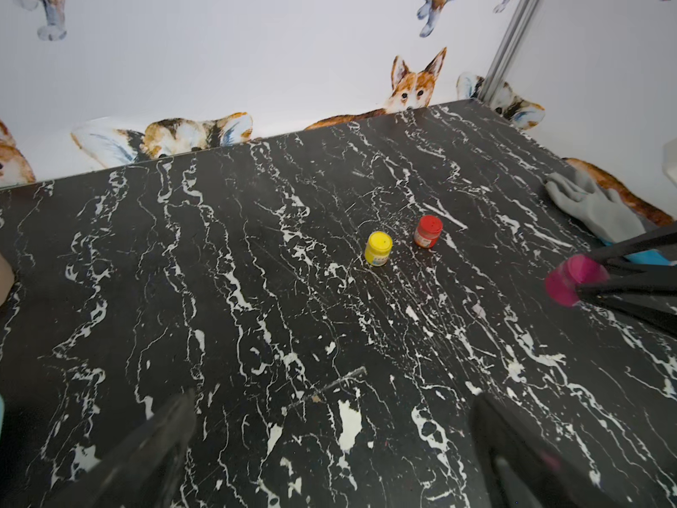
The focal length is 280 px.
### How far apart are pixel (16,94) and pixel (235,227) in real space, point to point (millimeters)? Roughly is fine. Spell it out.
Three hundred forty millimetres

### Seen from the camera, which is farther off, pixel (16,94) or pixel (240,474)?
Pixel (16,94)

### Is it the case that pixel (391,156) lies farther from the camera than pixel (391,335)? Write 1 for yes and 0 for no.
1

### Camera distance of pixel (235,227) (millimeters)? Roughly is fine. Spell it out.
Four hundred thirteen millimetres

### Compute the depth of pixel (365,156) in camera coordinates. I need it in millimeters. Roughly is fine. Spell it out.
Five hundred forty-five millimetres

